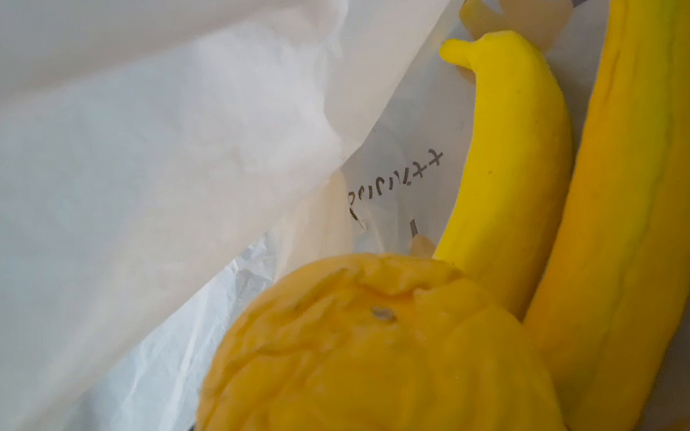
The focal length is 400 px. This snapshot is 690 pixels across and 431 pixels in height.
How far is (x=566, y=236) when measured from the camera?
9.7cm

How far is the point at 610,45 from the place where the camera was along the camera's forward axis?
95 millimetres

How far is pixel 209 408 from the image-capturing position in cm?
7.4

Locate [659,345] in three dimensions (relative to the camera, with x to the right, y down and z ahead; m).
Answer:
(0.075, 0.028, 0.089)

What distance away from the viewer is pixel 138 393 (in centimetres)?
31.5

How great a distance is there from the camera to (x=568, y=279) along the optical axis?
0.311ft

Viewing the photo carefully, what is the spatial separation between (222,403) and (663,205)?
10.0 cm

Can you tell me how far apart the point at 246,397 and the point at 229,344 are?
11mm

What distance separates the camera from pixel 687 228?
8.5 centimetres

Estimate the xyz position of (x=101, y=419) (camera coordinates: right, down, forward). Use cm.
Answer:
(-17.5, 13.6, 31.8)

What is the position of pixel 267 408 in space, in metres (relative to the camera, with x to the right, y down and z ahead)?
(-0.012, 0.029, 0.068)

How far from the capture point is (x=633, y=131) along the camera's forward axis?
87 mm

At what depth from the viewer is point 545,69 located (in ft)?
0.390

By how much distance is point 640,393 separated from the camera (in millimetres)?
91
